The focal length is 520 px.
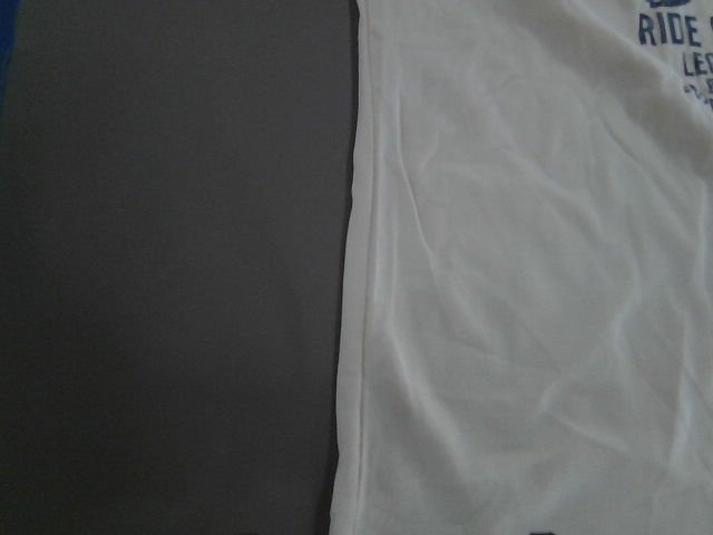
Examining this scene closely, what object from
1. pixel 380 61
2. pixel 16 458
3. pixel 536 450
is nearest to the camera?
pixel 16 458

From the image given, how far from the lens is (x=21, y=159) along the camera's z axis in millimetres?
201

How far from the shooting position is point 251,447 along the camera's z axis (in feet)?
0.637

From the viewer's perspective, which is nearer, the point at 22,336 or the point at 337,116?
the point at 22,336

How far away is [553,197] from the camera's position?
0.745ft

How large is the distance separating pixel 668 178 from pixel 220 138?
19.9 centimetres

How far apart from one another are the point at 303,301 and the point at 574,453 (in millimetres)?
125

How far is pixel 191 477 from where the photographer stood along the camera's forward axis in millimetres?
190

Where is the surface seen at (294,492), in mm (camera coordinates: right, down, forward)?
(-23, 83, 194)

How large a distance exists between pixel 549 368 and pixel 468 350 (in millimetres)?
35

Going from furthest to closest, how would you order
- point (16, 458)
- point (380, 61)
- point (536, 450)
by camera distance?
1. point (380, 61)
2. point (536, 450)
3. point (16, 458)

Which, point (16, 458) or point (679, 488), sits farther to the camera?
point (679, 488)

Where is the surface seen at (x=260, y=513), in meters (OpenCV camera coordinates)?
(-0.036, 0.089, 0.191)

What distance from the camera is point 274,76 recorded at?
22.1cm

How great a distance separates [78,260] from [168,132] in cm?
6.1

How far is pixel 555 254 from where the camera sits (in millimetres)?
223

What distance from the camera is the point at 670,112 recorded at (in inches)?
9.28

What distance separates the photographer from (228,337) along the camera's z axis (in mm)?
200

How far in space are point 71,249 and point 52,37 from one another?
90 millimetres

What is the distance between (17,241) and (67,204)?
0.023m

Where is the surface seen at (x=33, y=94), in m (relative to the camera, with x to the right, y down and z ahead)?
(-0.129, -0.071, 0.206)

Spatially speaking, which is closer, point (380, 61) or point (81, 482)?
point (81, 482)

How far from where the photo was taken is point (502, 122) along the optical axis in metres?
0.230
